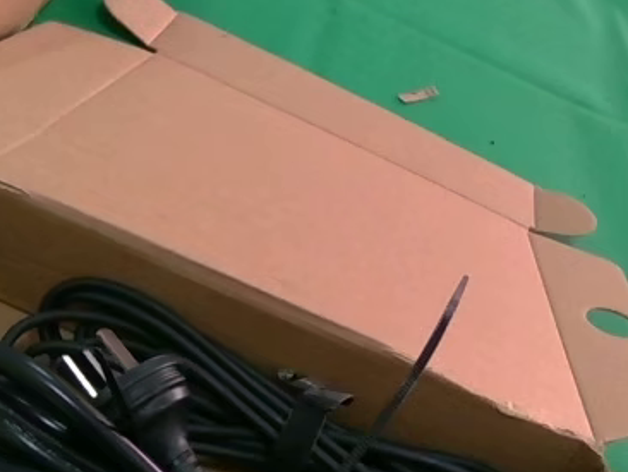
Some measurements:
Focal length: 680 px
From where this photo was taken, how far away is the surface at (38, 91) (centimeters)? 27.8 centimeters.
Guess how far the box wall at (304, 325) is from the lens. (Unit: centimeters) 23.1 centimeters.
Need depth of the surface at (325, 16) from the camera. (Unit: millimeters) 460 millimeters.
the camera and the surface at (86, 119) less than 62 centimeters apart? Yes.
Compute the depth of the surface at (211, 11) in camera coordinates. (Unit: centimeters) 41.6 centimeters.
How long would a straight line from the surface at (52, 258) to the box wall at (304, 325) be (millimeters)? 89 millimeters.
